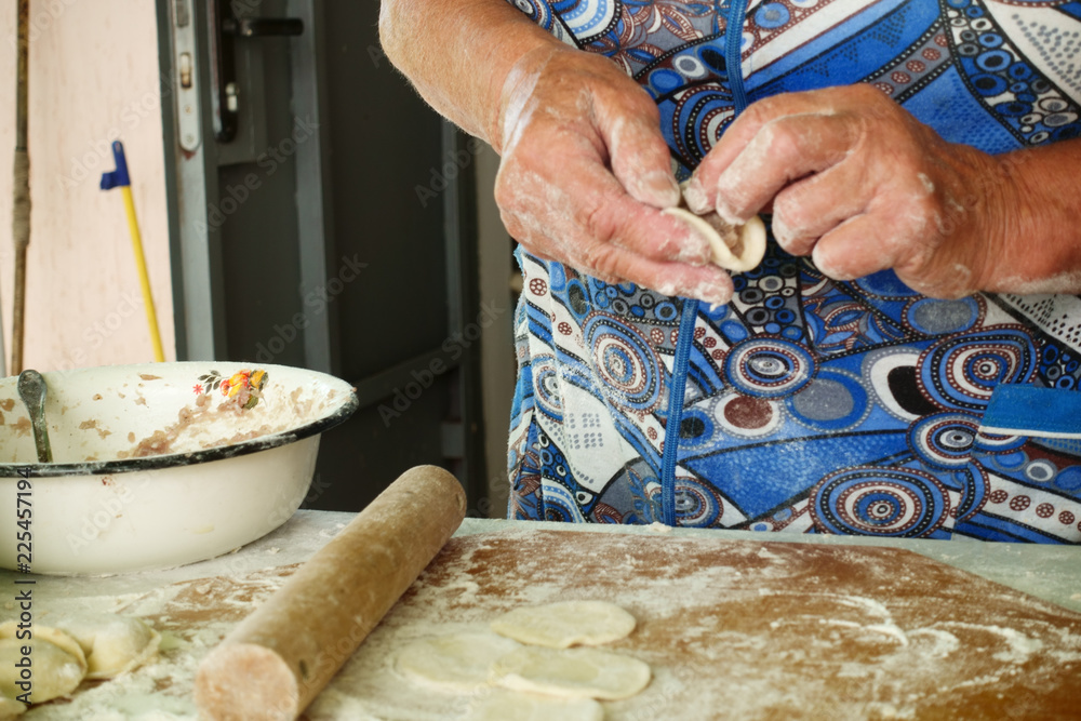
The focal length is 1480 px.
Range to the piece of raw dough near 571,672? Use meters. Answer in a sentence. The distance from the camera to the piece of raw dough near 571,672 is 0.713 m.
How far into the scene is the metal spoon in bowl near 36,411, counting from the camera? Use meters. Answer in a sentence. The z-distance from the camera to the metal spoon in bowl near 36,411 is 0.909 m.
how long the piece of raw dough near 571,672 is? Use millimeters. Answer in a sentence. Measured along its longest side, the piece of raw dough near 571,672 is about 75 mm.
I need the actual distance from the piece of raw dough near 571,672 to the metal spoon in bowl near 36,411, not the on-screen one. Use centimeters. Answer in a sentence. The 3D distance between the piece of raw dough near 571,672 and the metal spoon in bowl near 36,411 comes to 39.7 cm.
